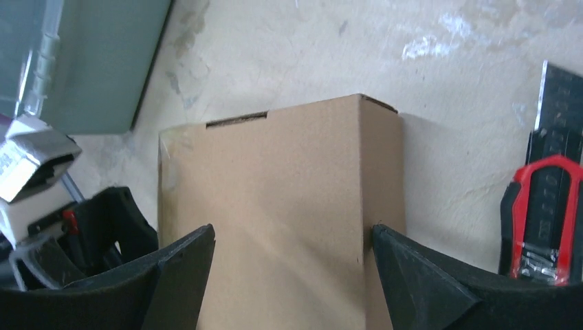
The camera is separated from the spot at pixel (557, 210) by 14 cm.
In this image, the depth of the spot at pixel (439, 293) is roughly 8 cm.
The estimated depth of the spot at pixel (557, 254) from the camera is 14 cm.
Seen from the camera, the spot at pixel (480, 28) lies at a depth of 17 cm.
